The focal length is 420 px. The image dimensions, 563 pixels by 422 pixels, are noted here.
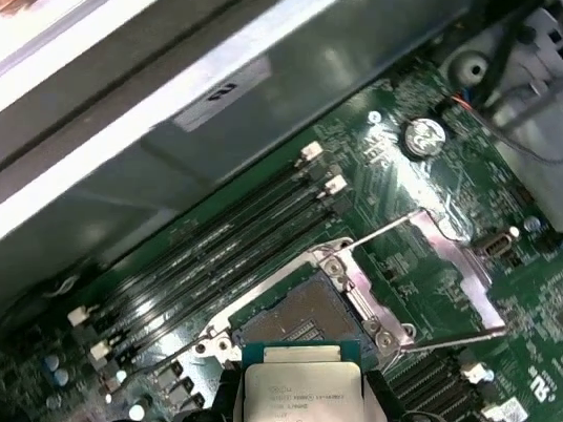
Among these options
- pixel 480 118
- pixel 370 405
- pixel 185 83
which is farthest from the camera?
pixel 480 118

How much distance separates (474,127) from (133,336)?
0.698ft

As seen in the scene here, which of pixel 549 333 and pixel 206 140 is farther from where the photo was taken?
pixel 549 333

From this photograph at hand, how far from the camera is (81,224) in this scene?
0.144m

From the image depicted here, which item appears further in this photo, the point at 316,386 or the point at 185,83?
the point at 316,386

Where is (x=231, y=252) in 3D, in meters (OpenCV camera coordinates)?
(-0.026, 0.022, 0.218)

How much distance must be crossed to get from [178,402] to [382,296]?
0.395 feet

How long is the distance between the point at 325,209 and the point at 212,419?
0.127 metres

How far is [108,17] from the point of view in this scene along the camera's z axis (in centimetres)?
24.4

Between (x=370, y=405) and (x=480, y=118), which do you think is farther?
(x=480, y=118)

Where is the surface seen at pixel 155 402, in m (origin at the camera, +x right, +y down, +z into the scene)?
(-0.067, 0.102, 0.217)

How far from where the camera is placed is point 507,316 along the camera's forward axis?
21.9cm

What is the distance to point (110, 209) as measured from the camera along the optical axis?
14.7 cm

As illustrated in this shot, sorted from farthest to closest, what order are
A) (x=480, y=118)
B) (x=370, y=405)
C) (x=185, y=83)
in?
(x=480, y=118) → (x=370, y=405) → (x=185, y=83)

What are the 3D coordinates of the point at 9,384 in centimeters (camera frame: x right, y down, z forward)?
(-14.7, 9.4, 21.9)

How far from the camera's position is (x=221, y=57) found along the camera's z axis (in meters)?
0.074

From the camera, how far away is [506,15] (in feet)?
0.797

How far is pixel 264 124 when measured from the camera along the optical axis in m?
0.173

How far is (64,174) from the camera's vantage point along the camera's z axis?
7.2cm

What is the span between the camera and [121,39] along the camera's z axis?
7.2 centimetres

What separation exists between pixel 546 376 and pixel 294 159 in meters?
0.175

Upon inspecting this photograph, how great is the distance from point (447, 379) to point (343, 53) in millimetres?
168

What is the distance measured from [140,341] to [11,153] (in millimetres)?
168
